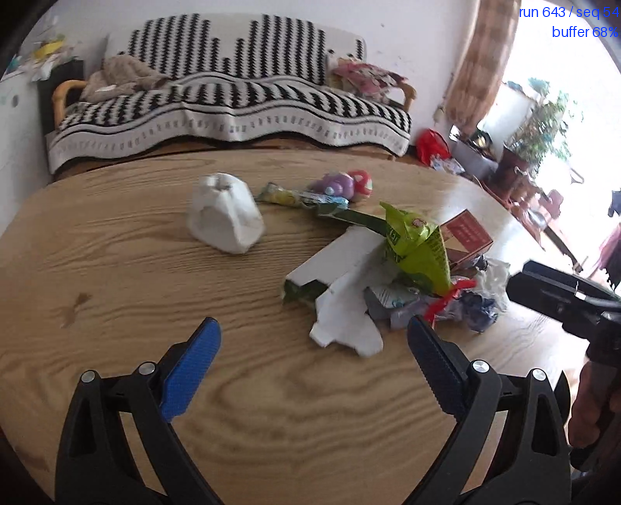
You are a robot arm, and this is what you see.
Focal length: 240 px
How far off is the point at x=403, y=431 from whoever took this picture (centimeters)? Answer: 13
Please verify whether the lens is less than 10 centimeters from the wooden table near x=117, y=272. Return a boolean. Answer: False
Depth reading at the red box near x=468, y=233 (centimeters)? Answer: 23
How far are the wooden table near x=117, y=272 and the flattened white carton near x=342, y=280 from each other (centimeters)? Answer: 20
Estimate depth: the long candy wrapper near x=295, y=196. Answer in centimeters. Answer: 27
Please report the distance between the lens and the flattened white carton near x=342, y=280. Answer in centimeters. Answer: 18
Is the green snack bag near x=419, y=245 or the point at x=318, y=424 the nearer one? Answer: point at x=318, y=424
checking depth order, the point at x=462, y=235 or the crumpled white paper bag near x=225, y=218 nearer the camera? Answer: crumpled white paper bag near x=225, y=218
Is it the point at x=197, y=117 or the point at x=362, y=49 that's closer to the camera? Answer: point at x=197, y=117
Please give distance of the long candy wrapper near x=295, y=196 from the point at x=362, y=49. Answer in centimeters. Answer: 154
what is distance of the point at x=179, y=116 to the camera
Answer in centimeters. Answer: 63
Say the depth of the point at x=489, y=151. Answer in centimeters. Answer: 200
